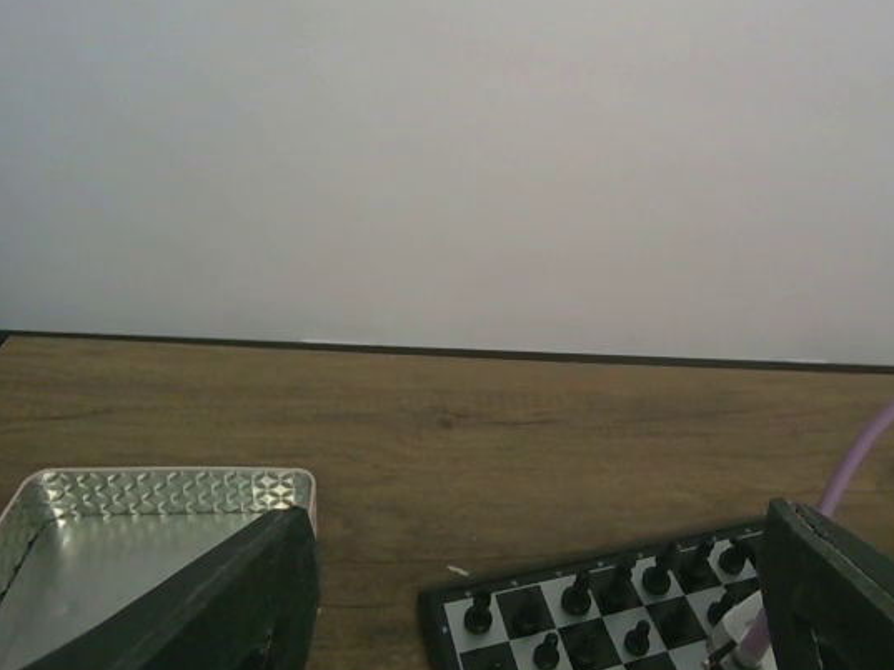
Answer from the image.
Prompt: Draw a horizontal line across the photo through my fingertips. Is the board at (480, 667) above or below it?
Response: below

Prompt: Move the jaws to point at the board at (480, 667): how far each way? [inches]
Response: 1.3 left / 11.0 down

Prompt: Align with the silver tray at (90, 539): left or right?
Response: left

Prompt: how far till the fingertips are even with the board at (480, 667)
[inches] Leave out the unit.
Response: 7.2

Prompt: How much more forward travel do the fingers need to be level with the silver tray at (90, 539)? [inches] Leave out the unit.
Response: 9.6

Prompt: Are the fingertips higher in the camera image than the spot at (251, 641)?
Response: yes

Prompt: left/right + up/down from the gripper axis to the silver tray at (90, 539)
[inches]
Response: 11.4 left / 9.5 down

